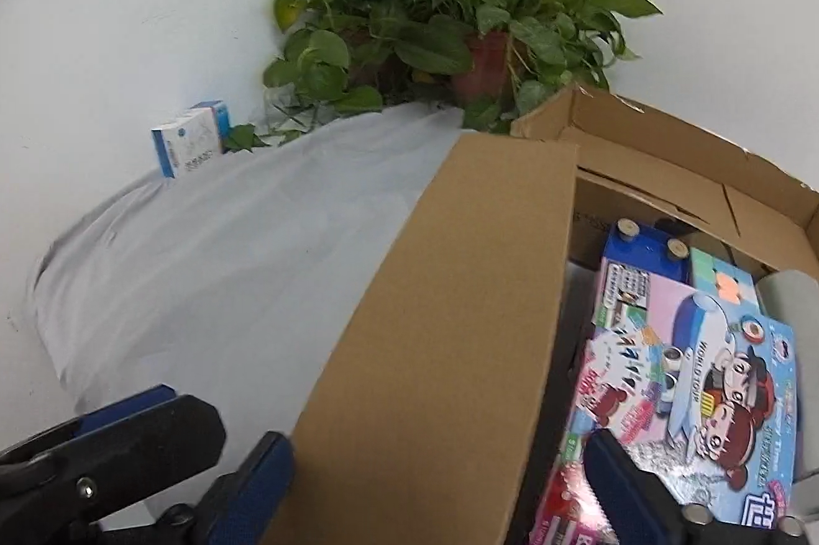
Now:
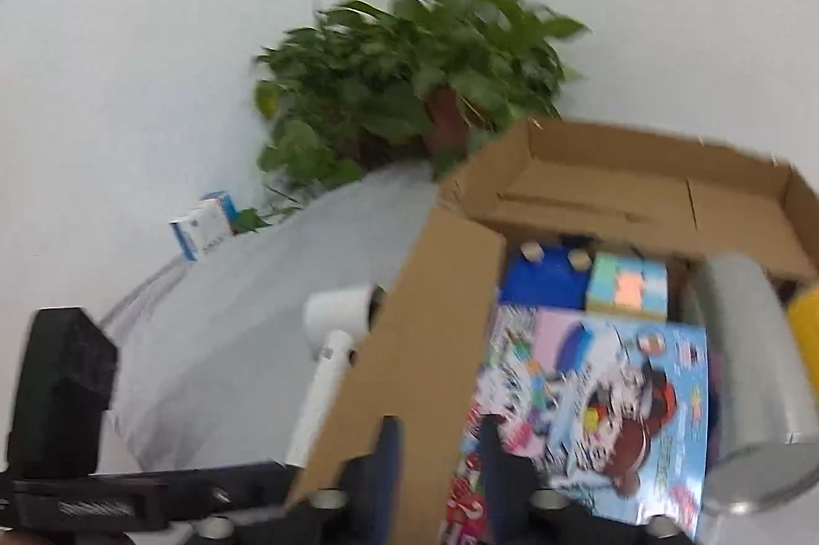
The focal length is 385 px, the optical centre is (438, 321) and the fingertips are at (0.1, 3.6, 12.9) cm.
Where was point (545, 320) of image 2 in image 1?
[657, 285]
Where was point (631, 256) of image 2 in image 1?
[720, 249]
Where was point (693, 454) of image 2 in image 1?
[786, 451]
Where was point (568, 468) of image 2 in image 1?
[688, 456]
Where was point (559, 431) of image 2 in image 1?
[679, 413]
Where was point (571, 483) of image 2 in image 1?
[691, 472]
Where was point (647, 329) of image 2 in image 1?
[748, 315]
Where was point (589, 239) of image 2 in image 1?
[680, 227]
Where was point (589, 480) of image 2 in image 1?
[706, 469]
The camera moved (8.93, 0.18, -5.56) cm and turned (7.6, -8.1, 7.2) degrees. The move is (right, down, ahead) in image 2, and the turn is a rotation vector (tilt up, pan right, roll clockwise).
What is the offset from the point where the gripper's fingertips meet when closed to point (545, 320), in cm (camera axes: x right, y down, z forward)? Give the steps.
In image 1: (657, 285)
Lens distortion: too large to triangulate
Depth ≈ 21.8 cm
Right of the camera = (x - centre x) * depth / focal length = (545 - 438) * 21.8 / 385 = 6.1 cm
Down from the camera = (y - centre y) * depth / focal length = (320 - 321) * 21.8 / 385 = -0.1 cm
Offset = (right, down, depth) - fingertips = (6.1, -0.1, 21.8) - (0.1, 3.6, 12.9) = (6.0, -3.7, 8.9) cm
Between the fingers? no
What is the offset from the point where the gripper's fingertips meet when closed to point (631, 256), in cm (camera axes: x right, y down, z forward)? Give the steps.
In image 1: (720, 249)
Lens distortion: too large to triangulate
Depth ≈ 28.3 cm
Right of the camera ≈ 15.8 cm
Down from the camera ≈ -5.4 cm
Offset = (right, down, depth) - fingertips = (15.8, -5.4, 28.3) - (0.1, 3.6, 12.9) = (15.7, -9.0, 15.4) cm
Between the fingers? no
